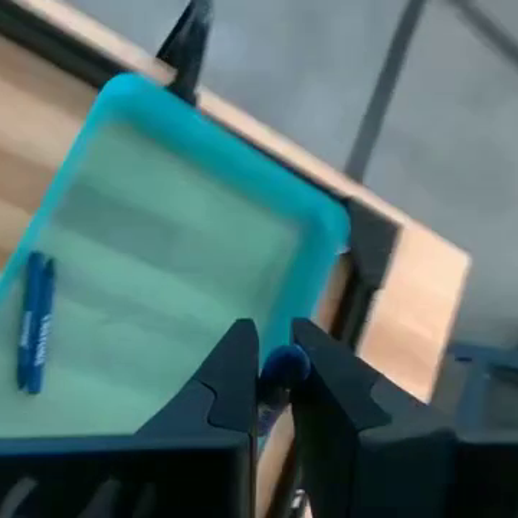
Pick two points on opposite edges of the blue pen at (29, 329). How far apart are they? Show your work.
Actual size ≈ 9.0 cm
Opposite edges: (23, 389), (37, 252)
Size in the image = √((37 - 23)² + (389 - 252)²) = 138 px
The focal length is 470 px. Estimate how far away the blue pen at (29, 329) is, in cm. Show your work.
Depth = focal length · actual size / size in the image = 470 · 9.0 / 138 = 30.7 cm
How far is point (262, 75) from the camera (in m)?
1.45
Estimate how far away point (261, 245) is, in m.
0.38
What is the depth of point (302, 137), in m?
1.50
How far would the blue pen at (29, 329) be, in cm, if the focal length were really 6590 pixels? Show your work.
Depth = focal length · actual size / size in the image = 6590 · 9.0 / 138 = 429.8 cm
